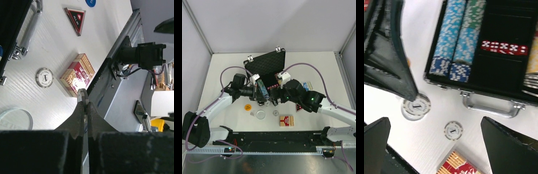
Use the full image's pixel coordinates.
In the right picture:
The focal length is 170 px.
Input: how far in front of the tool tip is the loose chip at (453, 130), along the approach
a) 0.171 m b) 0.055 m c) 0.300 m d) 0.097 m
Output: d) 0.097 m
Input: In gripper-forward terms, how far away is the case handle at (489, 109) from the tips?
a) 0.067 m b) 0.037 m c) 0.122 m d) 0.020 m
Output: c) 0.122 m
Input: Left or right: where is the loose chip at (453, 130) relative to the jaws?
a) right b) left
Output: a) right
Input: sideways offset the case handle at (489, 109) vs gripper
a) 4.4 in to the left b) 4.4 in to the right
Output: b) 4.4 in to the right
